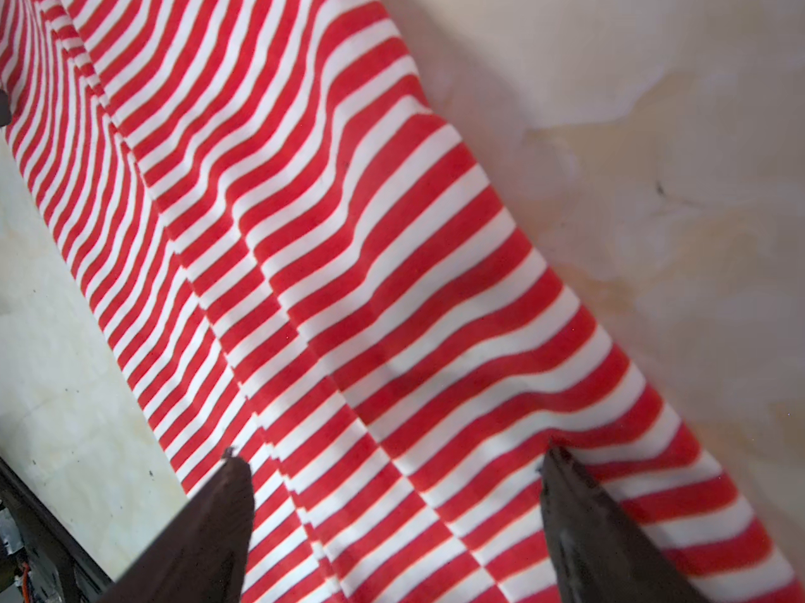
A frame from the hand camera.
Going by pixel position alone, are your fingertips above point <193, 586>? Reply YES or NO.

YES.

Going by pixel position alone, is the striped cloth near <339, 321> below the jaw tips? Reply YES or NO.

NO.

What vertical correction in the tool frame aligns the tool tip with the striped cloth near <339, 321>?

1.9 centimetres up.

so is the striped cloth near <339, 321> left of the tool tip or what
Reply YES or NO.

YES.

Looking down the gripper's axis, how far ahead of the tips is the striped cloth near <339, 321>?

Approximately 3.0 centimetres.

